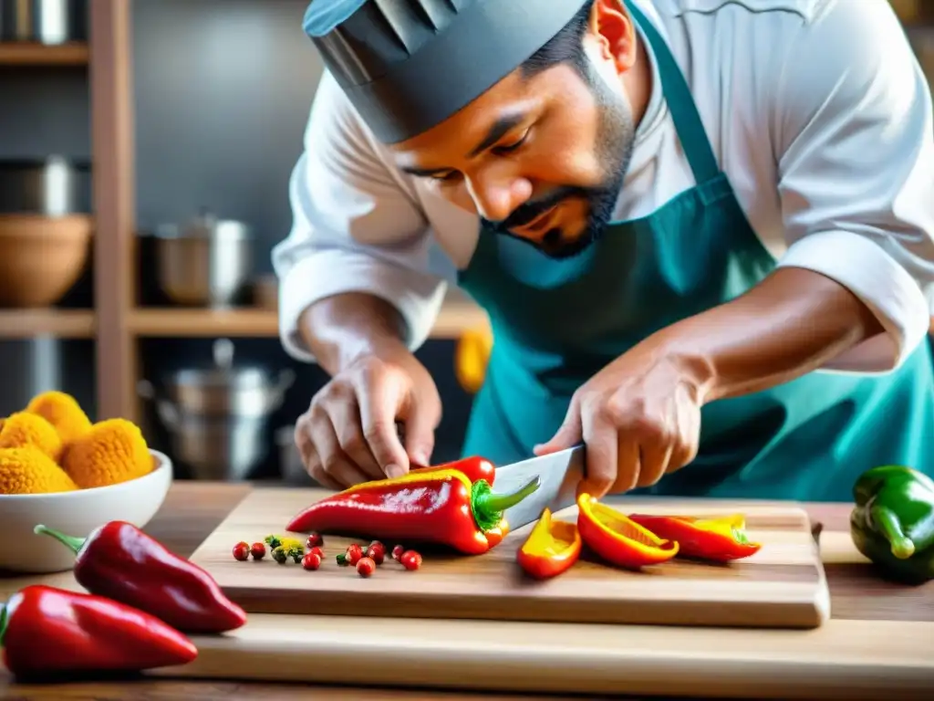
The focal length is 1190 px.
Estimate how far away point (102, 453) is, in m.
1.055
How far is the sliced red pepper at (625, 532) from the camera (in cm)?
104.3
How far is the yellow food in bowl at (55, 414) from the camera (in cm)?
111.5
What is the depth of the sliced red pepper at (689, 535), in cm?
104.3
